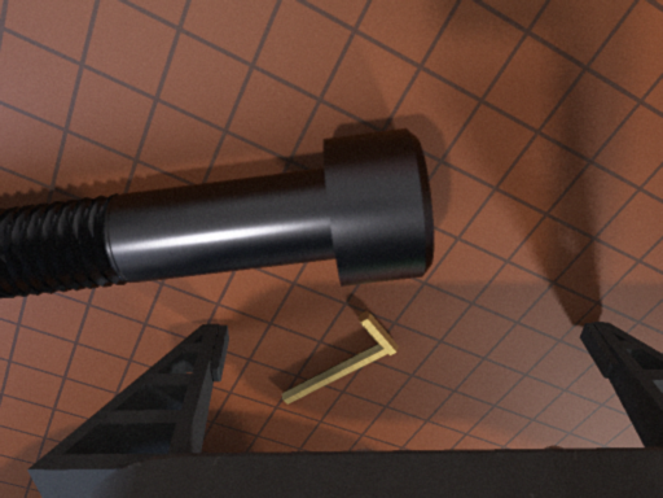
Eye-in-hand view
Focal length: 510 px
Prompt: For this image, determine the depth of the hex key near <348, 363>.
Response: Close to 14.9 centimetres.

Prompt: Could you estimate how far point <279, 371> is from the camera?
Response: It's about 15.5 centimetres away.

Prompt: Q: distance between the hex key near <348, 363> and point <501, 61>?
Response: About 9.0 centimetres, straight-line.

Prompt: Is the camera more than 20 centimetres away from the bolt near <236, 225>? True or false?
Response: false

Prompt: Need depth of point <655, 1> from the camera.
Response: The camera is 10.1 centimetres from point <655, 1>.

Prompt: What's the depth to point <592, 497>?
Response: It's about 8.0 centimetres away.

